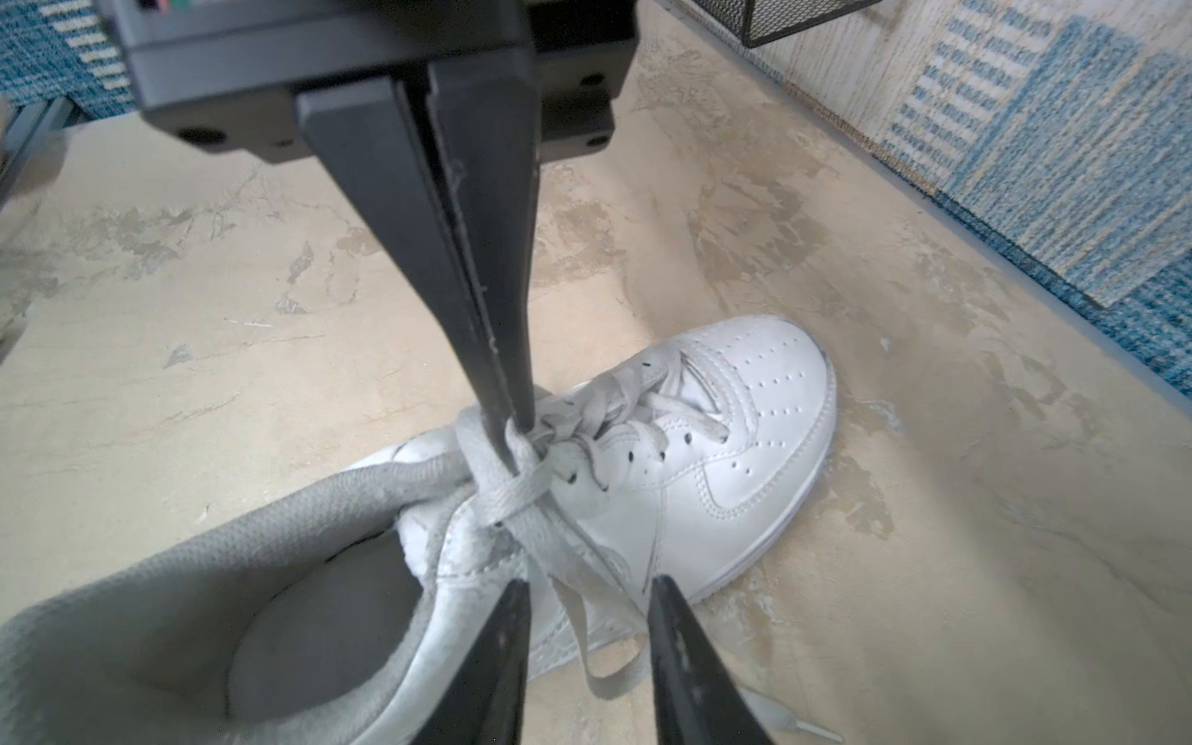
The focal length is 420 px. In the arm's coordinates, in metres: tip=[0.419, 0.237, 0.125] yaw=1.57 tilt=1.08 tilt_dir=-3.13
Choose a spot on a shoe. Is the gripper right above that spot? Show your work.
Shoe: at (300, 624)
Going straight down, the gripper lands at: (587, 627)
Gap right in the picture ≈ -0.102 m
Gap up in the picture ≈ 0.003 m
Picture right, in the arm's axes = (cos(yaw), sin(yaw)) = (cos(1.57), sin(1.57)) = (0.001, 1.000)
Picture up, in the arm's axes = (-sin(yaw), cos(yaw)) = (-1.000, 0.001)
Move = gap right × picture right + gap up × picture up = -0.102 × (0.001, 1.000) + 0.003 × (-1.000, 0.001) = (-0.003, -0.102) m
New position = tip + move = (0.419, 0.237) + (-0.003, -0.102) = (0.416, 0.135) m
Length of the move = √((-0.003)² + (-0.102)²) = 0.102 m
Lined up (within 0.02 m)? 0.102 ≥ 0.02, so no
